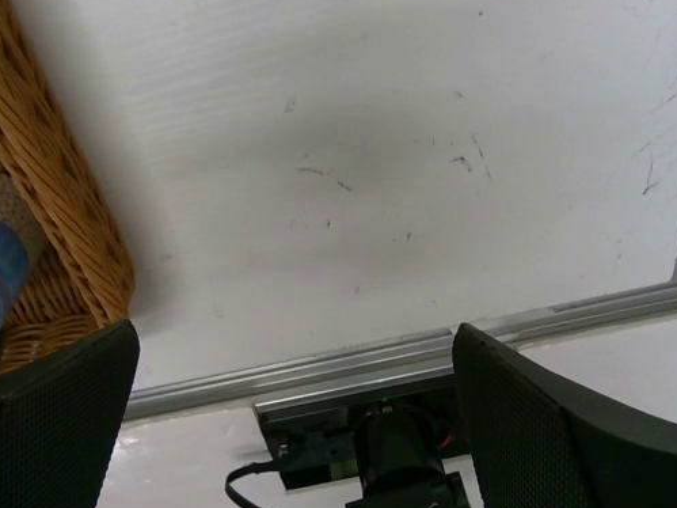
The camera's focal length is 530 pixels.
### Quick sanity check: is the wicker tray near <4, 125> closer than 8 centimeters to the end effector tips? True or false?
false

